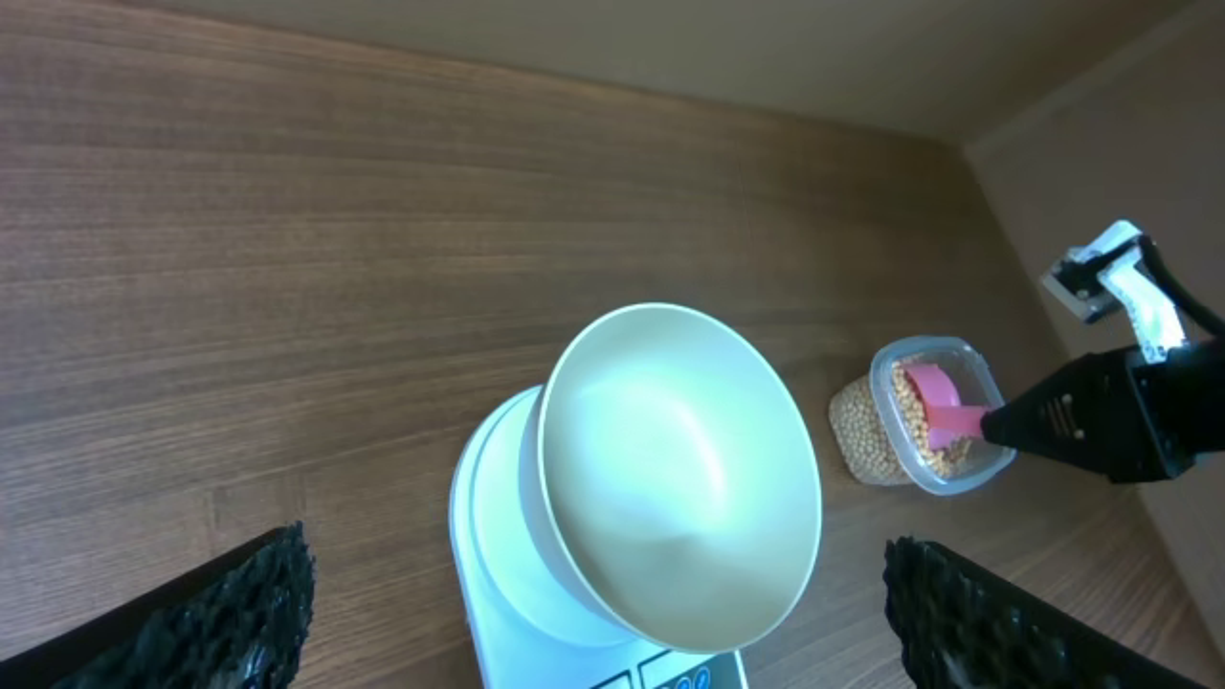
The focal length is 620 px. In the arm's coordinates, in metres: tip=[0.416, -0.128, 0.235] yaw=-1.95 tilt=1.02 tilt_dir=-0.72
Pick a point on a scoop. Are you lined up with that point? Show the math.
Scoop: at (954, 422)
Where the gripper would land, going straight down: (356, 628)
Gap right in the picture ~ 0.365 m
Gap up in the picture ~ 0.141 m
Picture right, in the arm's axes = (cos(yaw), sin(yaw)) = (cos(-1.95), sin(-1.95)) = (-0.370, -0.929)
Picture up, in the arm's axes = (-sin(yaw), cos(yaw)) = (0.929, -0.370)
Move = gap right * picture right + gap up * picture up = 0.365 * (-0.370, -0.929) + 0.141 * (0.929, -0.370) = (-0.004, -0.391) m
Goal = tip + move = (0.416, -0.128) + (-0.004, -0.391) = (0.412, -0.519) m
Distance to move = sqrt((-0.004)**2 + (-0.391)**2) = 0.391 m
Lined up (within 0.02 m)? 0.391 >= 0.02, so no
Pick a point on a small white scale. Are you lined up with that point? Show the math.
Small white scale: at (550, 647)
Where the gripper would land, going straight down: (356, 628)
Gap right in the picture ~ 0.090 m
Gap up in the picture ~ -0.007 m
Picture right, in the arm's axes = (cos(yaw), sin(yaw)) = (cos(-1.95), sin(-1.95)) = (-0.370, -0.929)
Picture up, in the arm's axes = (-sin(yaw), cos(yaw)) = (0.929, -0.370)
Move = gap right * picture right + gap up * picture up = 0.090 * (-0.370, -0.929) + (-0.007) * (0.929, -0.370) = (-0.040, -0.081) m
Goal = tip + move = (0.416, -0.128) + (-0.040, -0.081) = (0.376, -0.209) m
Distance to move = sqrt((-0.040)**2 + (-0.081)**2) = 0.090 m
Lined up (within 0.02 m)? 0.090 >= 0.02, so no
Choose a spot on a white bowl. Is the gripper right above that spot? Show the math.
White bowl: at (670, 479)
Where the gripper would land, going straight down: (356, 628)
Gap right in the picture ~ 0.152 m
Gap up in the picture ~ 0.082 m
Picture right, in the arm's axes = (cos(yaw), sin(yaw)) = (cos(-1.95), sin(-1.95)) = (-0.370, -0.929)
Picture up, in the arm's axes = (-sin(yaw), cos(yaw)) = (0.929, -0.370)
Move = gap right * picture right + gap up * picture up = 0.152 * (-0.370, -0.929) + 0.082 * (0.929, -0.370) = (0.020, -0.172) m
Goal = tip + move = (0.416, -0.128) + (0.020, -0.172) = (0.436, -0.300) m
Distance to move = sqrt(0.020**2 + (-0.172)**2) = 0.173 m
Lined up (within 0.02 m)? 0.173 >= 0.02, so no
